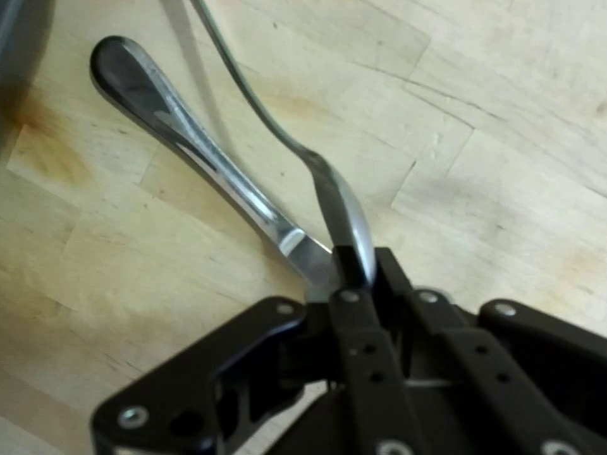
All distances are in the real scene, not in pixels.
How far apart, point to point, are point 526,151 and point 374,414?
=> I'd say 163 mm.
Tell which is farther away: point 78,287 or point 374,414.
=> The more distant is point 78,287.
depth check: point 465,28 beyond point 363,239? Write 1 for yes and 0 for no.
=> 1
